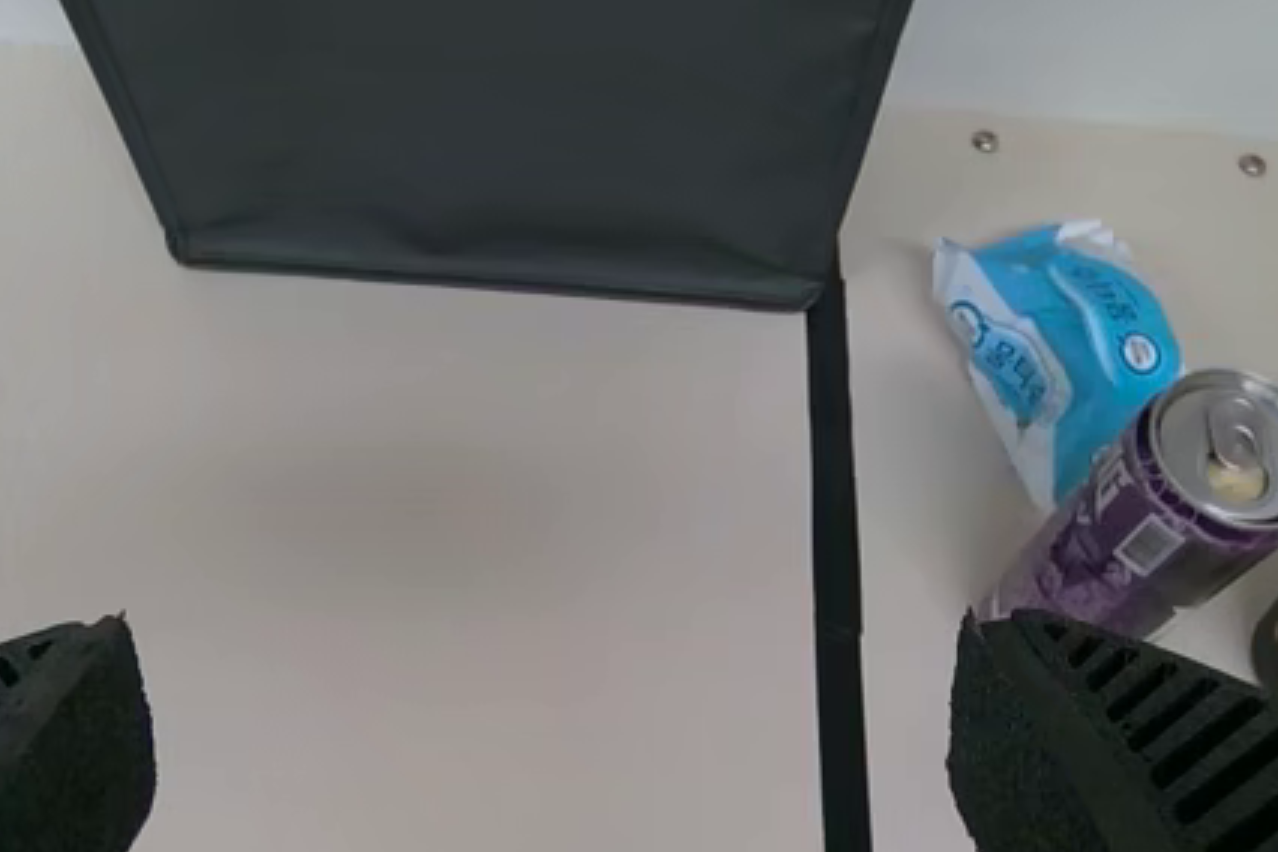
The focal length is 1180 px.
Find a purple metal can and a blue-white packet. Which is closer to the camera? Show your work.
Purple metal can: pixel (1216, 475), depth ≈ 33.9 cm
Blue-white packet: pixel (1069, 346), depth ≈ 47.1 cm
Depths: 33.9 < 47.1
Answer: purple metal can
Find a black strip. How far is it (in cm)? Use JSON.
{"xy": [829, 394], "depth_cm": 51.6}
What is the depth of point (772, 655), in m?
0.462
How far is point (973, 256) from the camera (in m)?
0.500
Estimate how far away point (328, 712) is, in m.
0.439
